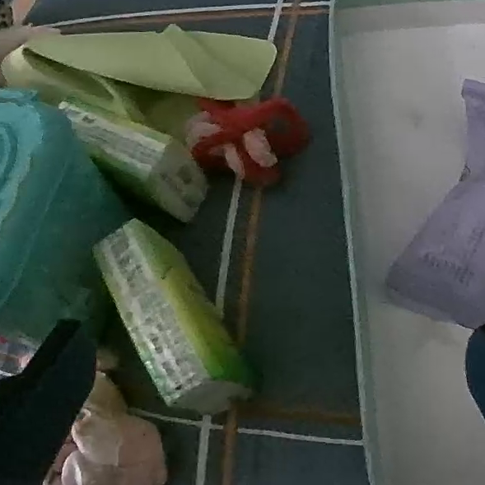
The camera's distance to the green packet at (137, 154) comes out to 19 cm.
